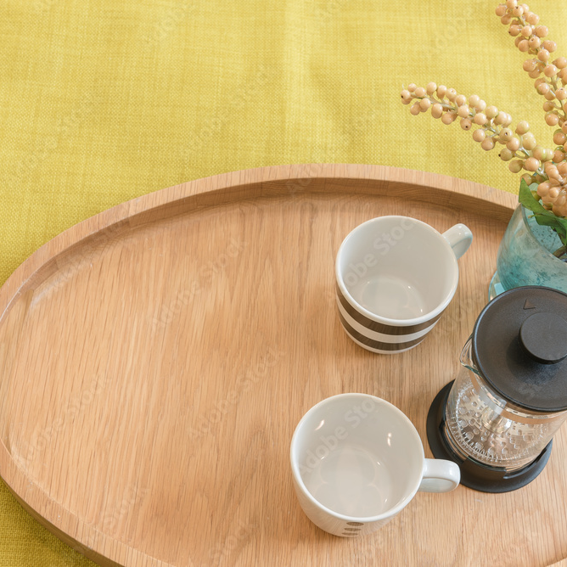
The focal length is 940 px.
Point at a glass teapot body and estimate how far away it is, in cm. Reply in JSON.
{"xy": [493, 423], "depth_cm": 63.0}
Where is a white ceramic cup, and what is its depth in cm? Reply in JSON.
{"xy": [362, 463], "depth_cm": 62.8}
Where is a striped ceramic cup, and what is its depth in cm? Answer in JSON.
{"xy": [396, 280], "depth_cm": 69.2}
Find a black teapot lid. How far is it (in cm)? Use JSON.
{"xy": [540, 349], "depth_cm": 53.2}
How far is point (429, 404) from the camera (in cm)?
66.0
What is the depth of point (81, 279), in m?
0.709
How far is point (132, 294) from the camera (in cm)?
70.4
